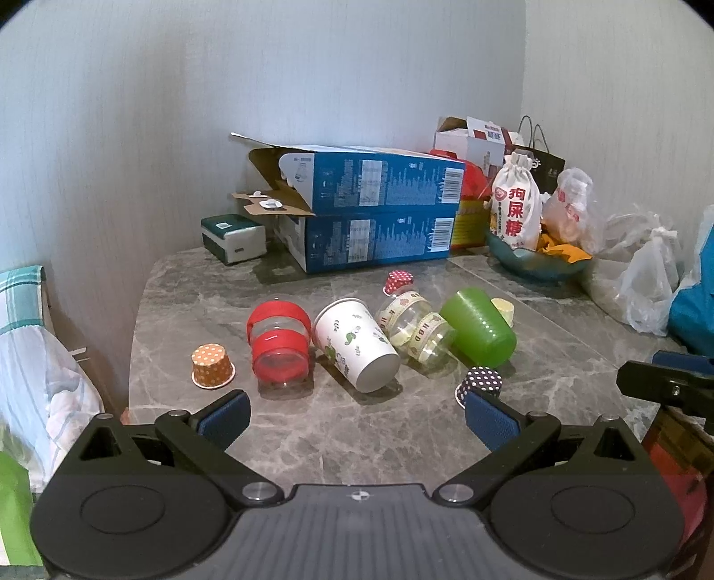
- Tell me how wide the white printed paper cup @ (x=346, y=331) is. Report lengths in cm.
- Looks like 5.9 cm.
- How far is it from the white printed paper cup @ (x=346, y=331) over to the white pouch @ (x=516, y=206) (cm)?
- Around 44.4 cm, point to point.
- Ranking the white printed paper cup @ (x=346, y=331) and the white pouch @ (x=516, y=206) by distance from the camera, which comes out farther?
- It would be the white pouch.
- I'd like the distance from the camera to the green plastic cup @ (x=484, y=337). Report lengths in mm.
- I'd estimate 345 mm.
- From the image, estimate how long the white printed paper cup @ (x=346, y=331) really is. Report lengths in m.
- Best guess, 0.099 m.
